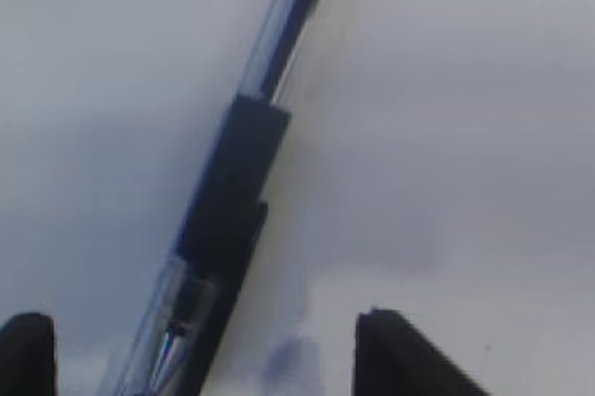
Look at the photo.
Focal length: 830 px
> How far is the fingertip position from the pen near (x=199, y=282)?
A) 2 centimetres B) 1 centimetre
A
